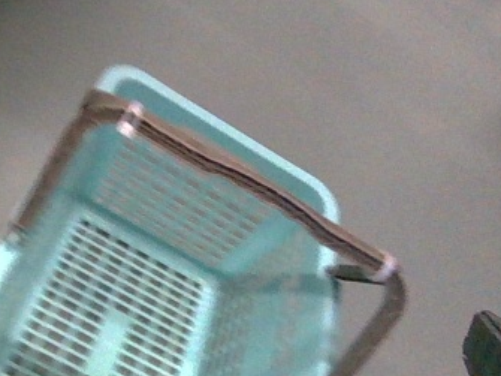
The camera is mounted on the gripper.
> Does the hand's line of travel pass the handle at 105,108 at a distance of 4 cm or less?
No
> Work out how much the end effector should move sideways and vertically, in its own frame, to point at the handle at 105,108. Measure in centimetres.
Left 4.8 cm and down 7.0 cm
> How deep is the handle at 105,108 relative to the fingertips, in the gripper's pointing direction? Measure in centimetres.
30.4 cm
